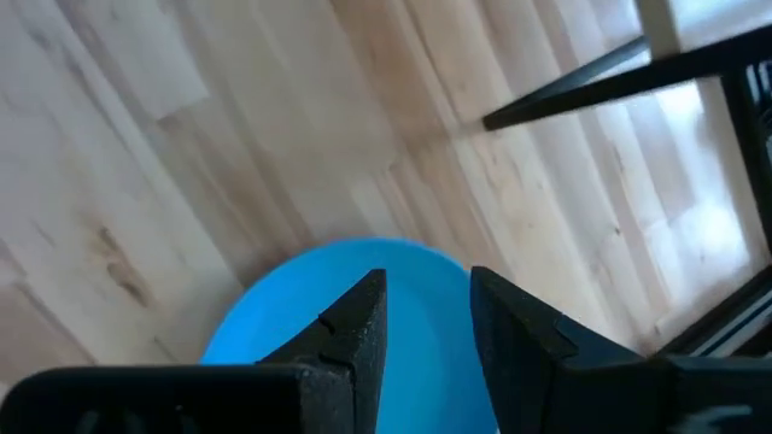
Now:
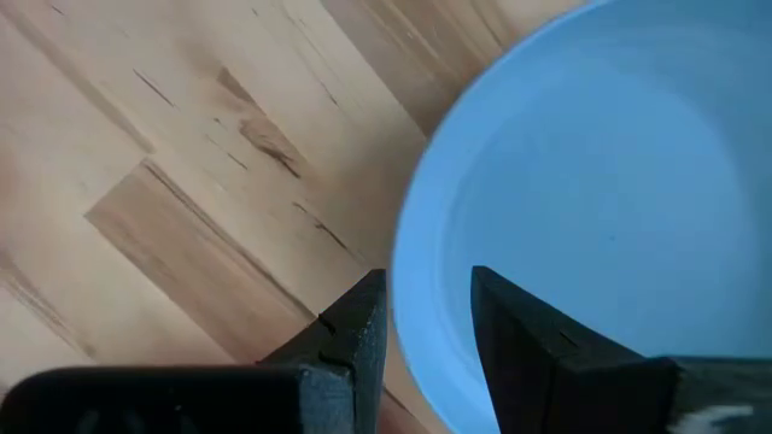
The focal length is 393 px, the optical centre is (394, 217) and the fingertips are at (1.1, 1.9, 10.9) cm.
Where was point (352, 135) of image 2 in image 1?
[193, 284]
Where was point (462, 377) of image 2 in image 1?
out of view
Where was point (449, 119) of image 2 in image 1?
[263, 280]
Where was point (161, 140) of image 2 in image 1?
[36, 267]
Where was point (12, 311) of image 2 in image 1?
out of view
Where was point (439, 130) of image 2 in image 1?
[254, 286]
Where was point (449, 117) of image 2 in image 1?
[264, 279]
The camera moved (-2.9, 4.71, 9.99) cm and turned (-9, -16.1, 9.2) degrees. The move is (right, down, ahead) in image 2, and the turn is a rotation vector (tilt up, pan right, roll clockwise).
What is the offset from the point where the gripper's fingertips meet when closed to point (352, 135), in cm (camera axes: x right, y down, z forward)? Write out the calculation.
In image 1: (193, 284)
Lens distortion: small
Without the rotation = (193, 284) rotated by (9, 16.1, -9.2) degrees = (327, 238)
Parallax in y = 238 - 135 = 103 px
Pixels from centre = 238 - 217 = 21 px
Depth = (focal length · move down - pixels from centre · move ahead) / parallax = (393 · 4.71 - 21 · 9.99) / 103 = (1851.03 - 209.79) / 103 = 1641.24 / 103 = 15.9 cm
Right of the camera = (x - centre x) · depth / focal length = (352 - 394) · 15.9 / 393 = -1.7 cm
Down from the camera = (y - centre y) · depth / focal length = (135 - 217) · 15.9 / 393 = -3.3 cm
From the fingertips = (right, down, depth) - fingertips = (-1.7, -3.3, 15.9) - (1.1, 1.9, 10.9) = (-2.8, -5.2, 5.0) cm
Between the fingers? no
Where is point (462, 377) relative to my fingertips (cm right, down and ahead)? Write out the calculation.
In image 1: out of view, so can't triangulate
Estimated depth ≈ 17.4 cm
Right of the camera = (x - centre x) · depth / focal length = (462 - 394) · 17.4 / 393 = 3.0 cm
Down from the camera = (y - centre y) · depth / focal length = (377 - 217) · 17.4 / 393 = 7.1 cm
From the fingertips = (right, down, depth) - fingertips = (3.0, 7.1, 17.4) - (1.1, 1.9, 10.9) = (1.9, 5.2, 6.5) cm
Between the fingers? no
